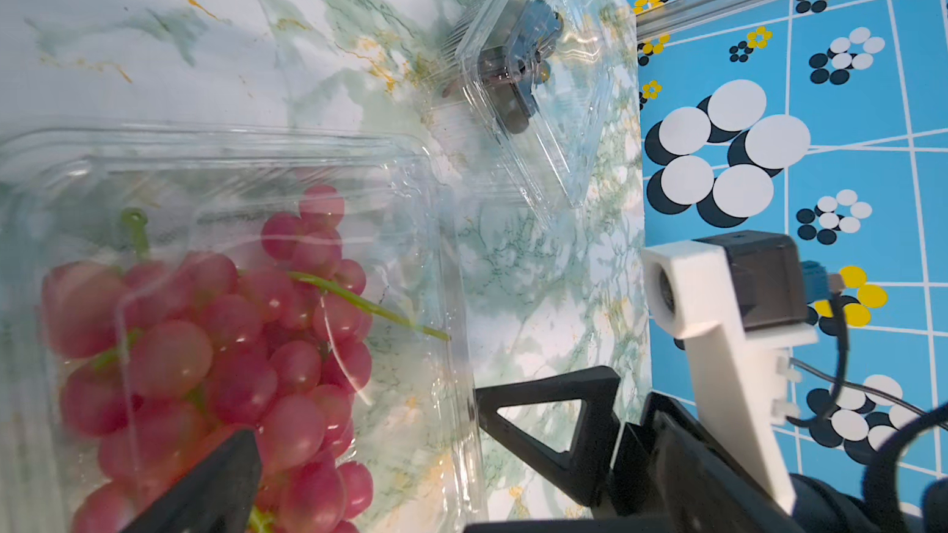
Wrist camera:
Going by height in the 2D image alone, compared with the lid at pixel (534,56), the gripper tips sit lower.
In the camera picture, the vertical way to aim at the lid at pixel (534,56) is up.
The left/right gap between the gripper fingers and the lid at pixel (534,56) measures 56 millimeters to the right.
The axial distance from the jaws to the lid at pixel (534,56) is 227 millimeters.
